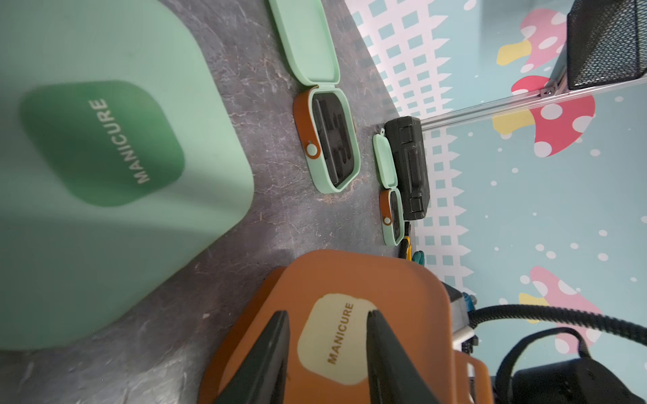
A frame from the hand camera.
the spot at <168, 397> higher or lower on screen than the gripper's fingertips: lower
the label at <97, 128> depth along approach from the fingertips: 0.019 m
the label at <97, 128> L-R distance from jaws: 0.081 m left
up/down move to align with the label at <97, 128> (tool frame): 0.072 m up
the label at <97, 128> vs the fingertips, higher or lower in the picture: higher
